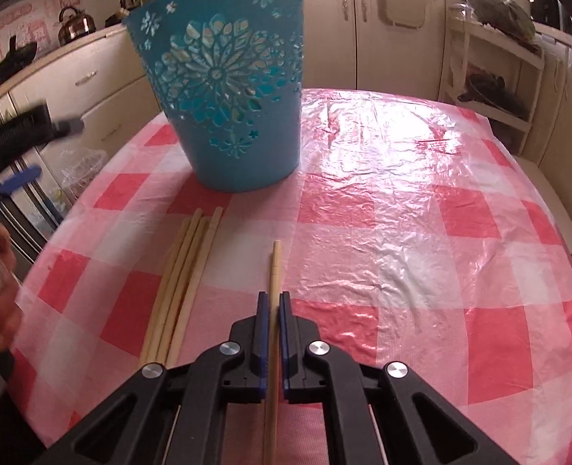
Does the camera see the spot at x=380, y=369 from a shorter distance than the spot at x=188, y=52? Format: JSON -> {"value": true}
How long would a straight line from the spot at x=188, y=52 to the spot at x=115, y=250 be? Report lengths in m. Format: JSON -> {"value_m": 0.159}
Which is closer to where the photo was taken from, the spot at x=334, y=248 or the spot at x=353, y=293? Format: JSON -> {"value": "spot at x=353, y=293"}
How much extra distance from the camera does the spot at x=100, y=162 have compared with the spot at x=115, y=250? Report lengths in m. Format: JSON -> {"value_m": 0.521}
